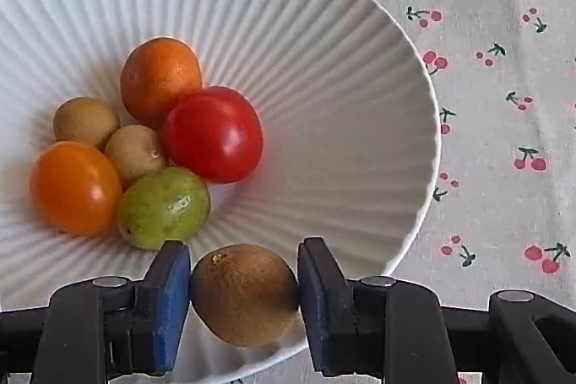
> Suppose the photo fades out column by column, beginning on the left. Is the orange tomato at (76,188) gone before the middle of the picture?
yes
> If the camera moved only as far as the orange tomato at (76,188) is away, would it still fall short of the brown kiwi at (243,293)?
no
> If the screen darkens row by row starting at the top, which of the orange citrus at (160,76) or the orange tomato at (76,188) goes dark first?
the orange citrus
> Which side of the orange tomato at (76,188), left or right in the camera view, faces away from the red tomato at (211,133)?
left
